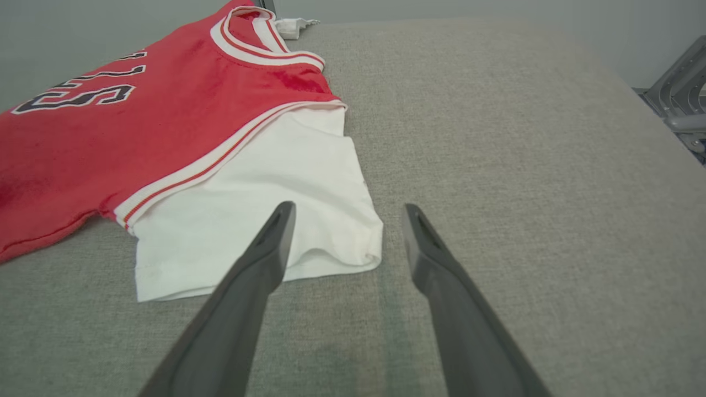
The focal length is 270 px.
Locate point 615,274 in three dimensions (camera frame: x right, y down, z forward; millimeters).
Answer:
(148, 44, 145)

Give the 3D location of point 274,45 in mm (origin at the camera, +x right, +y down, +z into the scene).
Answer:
(-73, -143, 254)

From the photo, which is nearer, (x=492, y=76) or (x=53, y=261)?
(x=53, y=261)

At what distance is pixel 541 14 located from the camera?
535 mm

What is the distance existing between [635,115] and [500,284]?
0.212 m

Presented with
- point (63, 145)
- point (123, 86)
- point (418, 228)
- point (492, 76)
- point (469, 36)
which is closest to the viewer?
point (418, 228)

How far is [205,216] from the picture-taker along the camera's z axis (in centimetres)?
15.3

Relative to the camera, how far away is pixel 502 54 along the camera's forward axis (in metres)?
0.257

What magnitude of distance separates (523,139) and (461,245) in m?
0.102

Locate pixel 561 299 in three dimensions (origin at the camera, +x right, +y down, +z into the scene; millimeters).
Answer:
(110, 55, 139)

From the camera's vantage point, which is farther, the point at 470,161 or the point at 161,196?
the point at 470,161

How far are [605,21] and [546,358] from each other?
29.81 inches

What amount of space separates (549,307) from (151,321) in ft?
0.667

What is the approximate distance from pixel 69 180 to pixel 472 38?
0.357m

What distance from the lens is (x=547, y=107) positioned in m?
0.215

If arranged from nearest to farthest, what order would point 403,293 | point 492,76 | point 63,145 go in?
point 403,293 < point 63,145 < point 492,76

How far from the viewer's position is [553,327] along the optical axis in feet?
0.433

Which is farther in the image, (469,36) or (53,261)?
(469,36)

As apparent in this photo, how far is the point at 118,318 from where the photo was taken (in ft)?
0.436

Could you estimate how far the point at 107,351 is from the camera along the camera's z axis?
0.126m

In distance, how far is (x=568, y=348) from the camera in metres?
0.128

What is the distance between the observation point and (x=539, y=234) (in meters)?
0.156

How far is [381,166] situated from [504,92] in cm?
13.4
